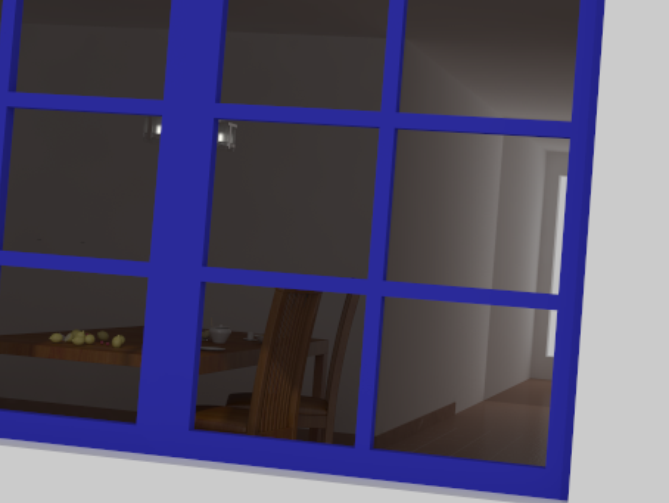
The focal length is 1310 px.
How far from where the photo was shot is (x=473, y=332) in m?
10.8

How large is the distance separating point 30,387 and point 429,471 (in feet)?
20.8

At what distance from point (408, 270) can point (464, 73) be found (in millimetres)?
1570

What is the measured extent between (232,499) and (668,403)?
868mm

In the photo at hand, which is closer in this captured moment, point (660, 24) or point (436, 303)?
point (660, 24)

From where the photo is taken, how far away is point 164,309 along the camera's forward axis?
2738mm

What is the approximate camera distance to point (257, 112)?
2.69m

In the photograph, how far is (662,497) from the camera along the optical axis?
236 cm

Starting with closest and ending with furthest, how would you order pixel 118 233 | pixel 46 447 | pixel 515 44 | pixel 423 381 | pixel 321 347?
pixel 46 447 < pixel 321 347 < pixel 515 44 < pixel 118 233 < pixel 423 381

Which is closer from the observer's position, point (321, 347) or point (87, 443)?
point (87, 443)

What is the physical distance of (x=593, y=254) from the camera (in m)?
2.41

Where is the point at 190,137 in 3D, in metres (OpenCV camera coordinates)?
(-0.29, -0.23, 2.73)

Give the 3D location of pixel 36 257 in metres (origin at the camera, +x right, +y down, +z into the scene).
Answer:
(-0.62, 0.01, 2.82)

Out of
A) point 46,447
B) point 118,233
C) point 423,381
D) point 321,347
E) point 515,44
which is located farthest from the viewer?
point 423,381

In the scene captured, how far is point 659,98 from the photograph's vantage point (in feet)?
7.80

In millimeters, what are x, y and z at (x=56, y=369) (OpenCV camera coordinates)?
(-1745, 745, 8478)

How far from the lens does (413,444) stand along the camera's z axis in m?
8.32

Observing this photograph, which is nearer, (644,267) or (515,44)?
(644,267)

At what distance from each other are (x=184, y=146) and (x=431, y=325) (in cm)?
652

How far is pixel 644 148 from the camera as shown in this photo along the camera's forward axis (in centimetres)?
238

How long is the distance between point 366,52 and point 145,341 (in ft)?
17.8

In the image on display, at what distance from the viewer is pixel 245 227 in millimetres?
8145

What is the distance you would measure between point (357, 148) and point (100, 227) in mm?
1738
